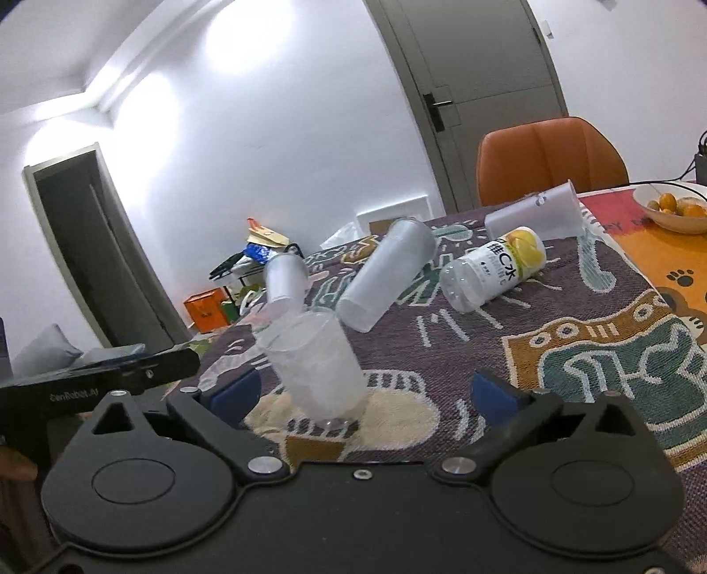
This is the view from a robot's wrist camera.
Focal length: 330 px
If the cup stays put, which way does the patterned cloth @ column 585, row 327 go to reach it, right or left?
Answer:
left
Judging by depth from the camera, is the patterned cloth @ column 585, row 327 farther or closer than the cup?
Answer:
closer
Is a gripper opening of 2.8 centimetres wide enough to fit around the cup? (yes/no)
Answer:
No.
